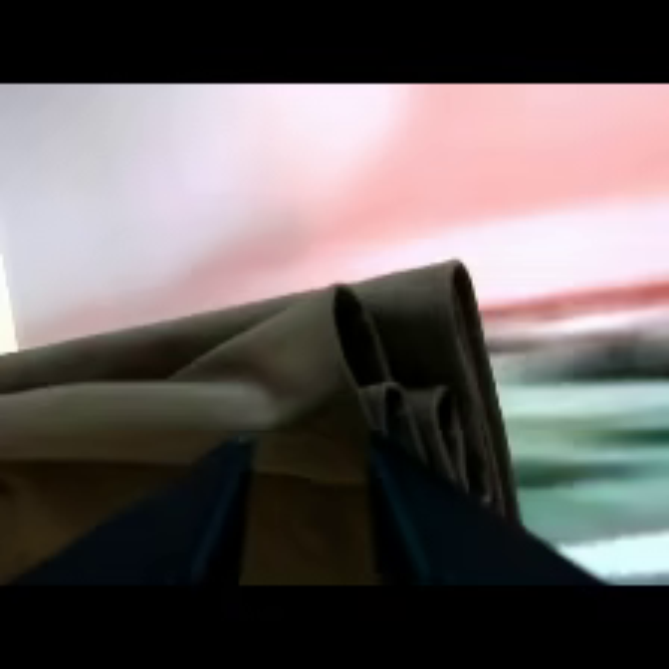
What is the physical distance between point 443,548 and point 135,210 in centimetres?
22.3

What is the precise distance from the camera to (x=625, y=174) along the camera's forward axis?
0.21m

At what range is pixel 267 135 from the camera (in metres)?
0.26

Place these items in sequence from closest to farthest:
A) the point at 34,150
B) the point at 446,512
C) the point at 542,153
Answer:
the point at 446,512, the point at 542,153, the point at 34,150

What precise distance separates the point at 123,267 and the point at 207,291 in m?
0.04

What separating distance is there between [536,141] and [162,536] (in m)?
0.18

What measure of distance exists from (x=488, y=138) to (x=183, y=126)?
0.12 meters

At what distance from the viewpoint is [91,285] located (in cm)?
30.3

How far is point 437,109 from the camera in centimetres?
22.9

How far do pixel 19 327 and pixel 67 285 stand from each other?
3.6 centimetres

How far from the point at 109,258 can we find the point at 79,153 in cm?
4.6

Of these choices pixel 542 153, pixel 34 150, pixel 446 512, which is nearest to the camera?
pixel 446 512

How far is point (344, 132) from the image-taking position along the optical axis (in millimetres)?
244

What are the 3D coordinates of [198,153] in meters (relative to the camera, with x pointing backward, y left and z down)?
(-0.271, 0.036, -0.086)

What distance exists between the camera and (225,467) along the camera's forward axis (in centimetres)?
14.1

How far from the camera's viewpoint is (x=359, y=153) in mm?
242

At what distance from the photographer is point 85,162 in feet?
0.97

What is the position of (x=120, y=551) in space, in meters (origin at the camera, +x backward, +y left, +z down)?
(-0.106, 0.026, 0.028)

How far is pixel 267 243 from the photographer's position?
26.3 cm

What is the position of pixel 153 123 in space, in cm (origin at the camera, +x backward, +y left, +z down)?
(-27.8, 5.5, -10.0)

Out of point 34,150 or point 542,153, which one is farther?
point 34,150

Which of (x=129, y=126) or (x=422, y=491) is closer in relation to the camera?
(x=422, y=491)
